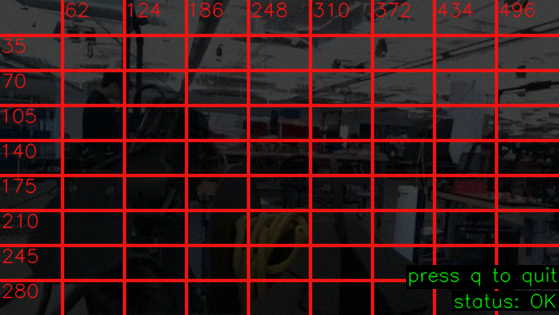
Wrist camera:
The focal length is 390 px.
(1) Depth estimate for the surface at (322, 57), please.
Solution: roughly 5.76 m
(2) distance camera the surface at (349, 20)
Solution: roughly 5.36 m
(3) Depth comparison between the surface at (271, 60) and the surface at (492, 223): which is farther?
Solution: the surface at (271, 60)
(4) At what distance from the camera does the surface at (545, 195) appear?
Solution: roughly 3.18 m
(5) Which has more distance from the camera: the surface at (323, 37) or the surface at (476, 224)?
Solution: the surface at (323, 37)
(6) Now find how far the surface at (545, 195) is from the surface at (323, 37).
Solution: roughly 3.67 m
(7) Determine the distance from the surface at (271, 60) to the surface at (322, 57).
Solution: roughly 0.76 m
